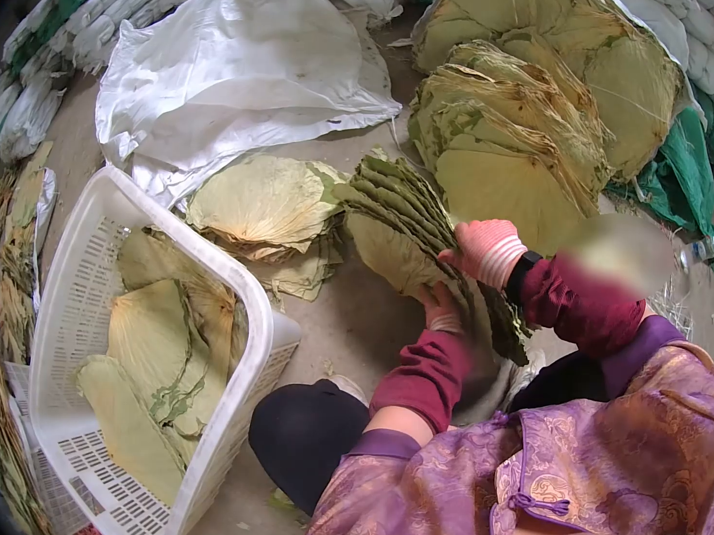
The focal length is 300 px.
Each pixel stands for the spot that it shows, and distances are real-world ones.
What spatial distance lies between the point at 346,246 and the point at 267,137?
1.431 ft

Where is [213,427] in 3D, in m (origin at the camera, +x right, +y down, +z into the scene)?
(-0.191, 0.205, 0.314)

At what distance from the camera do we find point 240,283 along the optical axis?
13.83 inches

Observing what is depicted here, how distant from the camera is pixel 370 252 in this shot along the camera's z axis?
2.190 ft

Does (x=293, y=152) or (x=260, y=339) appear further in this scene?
(x=293, y=152)

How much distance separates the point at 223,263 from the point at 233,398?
0.558 feet

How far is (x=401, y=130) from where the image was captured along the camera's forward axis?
809 mm

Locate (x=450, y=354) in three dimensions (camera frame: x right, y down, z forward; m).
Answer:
(0.135, 0.129, 0.412)

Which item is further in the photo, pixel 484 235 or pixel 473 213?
pixel 473 213

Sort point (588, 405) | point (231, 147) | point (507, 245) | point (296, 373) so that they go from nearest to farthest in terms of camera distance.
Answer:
point (588, 405) < point (507, 245) < point (296, 373) < point (231, 147)

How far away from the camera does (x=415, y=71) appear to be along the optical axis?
0.869 m

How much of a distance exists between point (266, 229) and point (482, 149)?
0.545m

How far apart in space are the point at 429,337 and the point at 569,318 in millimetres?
210

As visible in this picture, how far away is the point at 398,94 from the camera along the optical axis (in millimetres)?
836

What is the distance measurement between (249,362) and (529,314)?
343mm

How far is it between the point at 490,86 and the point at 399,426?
0.711 m

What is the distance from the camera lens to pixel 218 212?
2.428 feet

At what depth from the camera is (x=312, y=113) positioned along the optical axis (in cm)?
83.4

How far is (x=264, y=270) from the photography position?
733 mm

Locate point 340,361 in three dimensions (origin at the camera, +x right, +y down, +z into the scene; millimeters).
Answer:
(-43, 228, 701)

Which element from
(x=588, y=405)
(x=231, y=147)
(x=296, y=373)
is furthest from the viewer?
(x=231, y=147)

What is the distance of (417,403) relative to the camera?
0.349 metres

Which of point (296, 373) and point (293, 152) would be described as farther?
point (293, 152)
